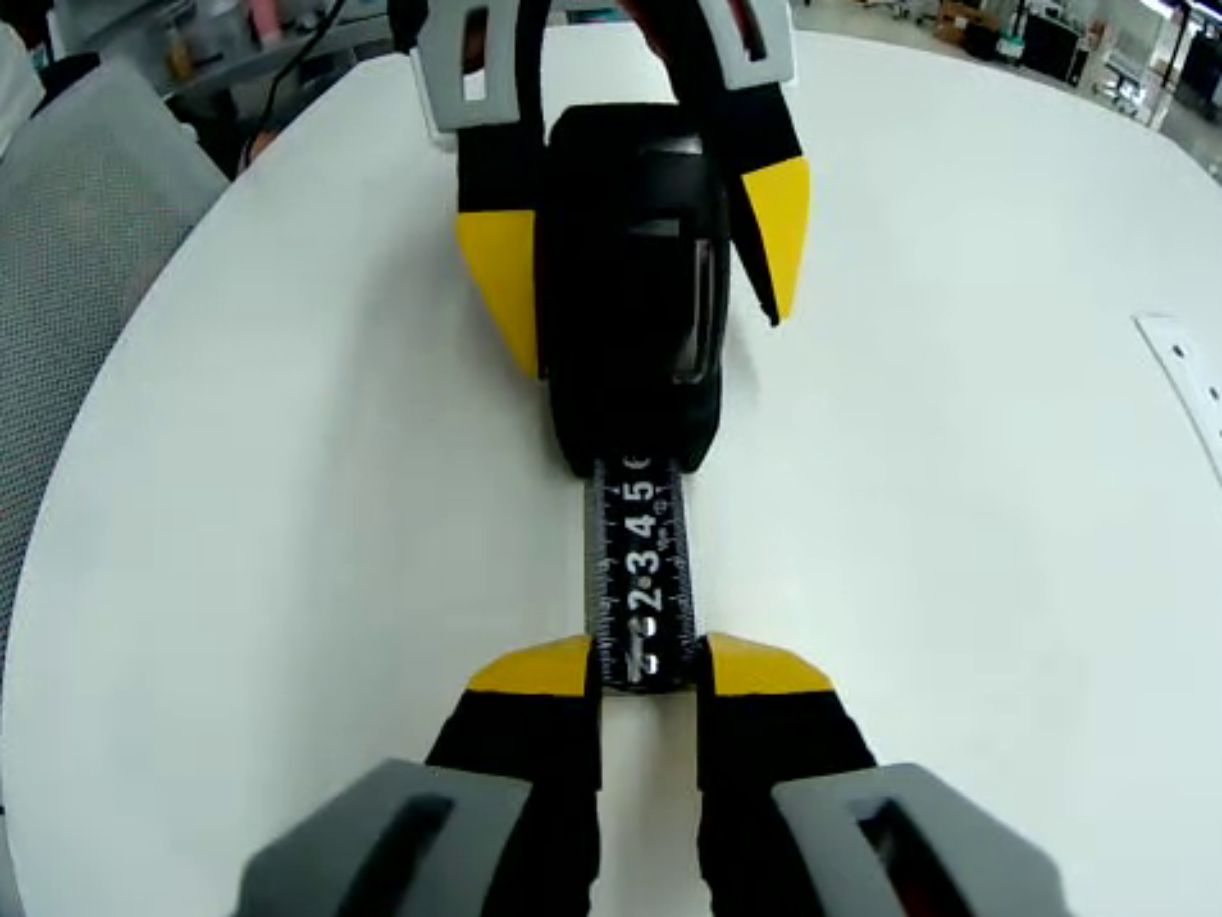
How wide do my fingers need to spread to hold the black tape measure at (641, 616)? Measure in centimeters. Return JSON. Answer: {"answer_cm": 2.3}
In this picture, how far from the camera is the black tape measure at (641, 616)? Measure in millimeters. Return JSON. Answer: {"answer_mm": 117}
